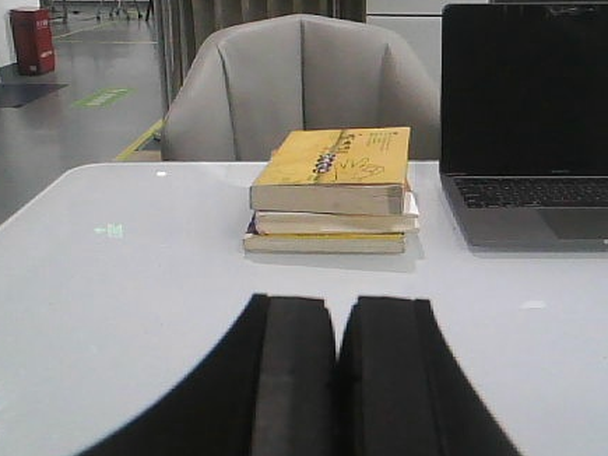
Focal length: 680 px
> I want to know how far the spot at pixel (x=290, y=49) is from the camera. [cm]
120 centimeters
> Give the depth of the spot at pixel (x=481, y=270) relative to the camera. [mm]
610 millimeters
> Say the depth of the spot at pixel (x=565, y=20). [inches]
31 inches
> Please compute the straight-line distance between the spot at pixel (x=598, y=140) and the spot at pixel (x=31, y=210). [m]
0.67 meters
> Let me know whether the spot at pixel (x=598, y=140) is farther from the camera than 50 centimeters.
yes
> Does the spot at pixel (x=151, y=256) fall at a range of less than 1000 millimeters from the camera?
yes
